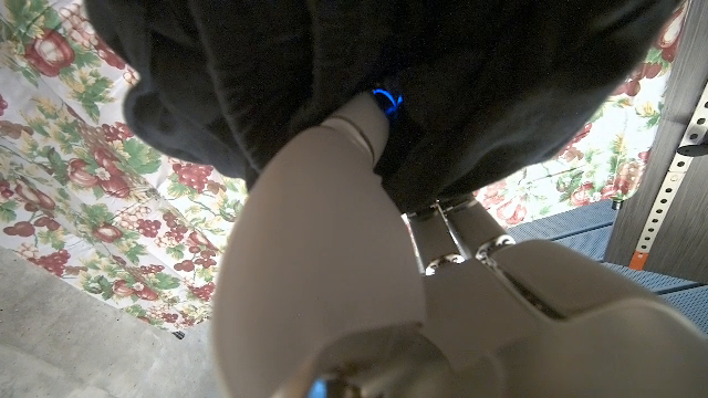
whats closer to the camera the surface at (605, 123) or the surface at (69, 249)
Return JSON.
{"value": "surface at (605, 123)"}

Hey, which is nearer the camera, the surface at (155, 287) or the surface at (75, 188)? Return JSON.
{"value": "surface at (75, 188)"}

How far back from the lens is the surface at (96, 125), in centimetres? Return JSON.
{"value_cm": 52.4}

So how far away from us is the surface at (148, 321) in this picture, in centimetres? Return JSON.
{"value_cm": 90.0}

How far away does the surface at (621, 124) sit from the point where this was shot, in centimetres? Return JSON.
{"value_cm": 56.1}

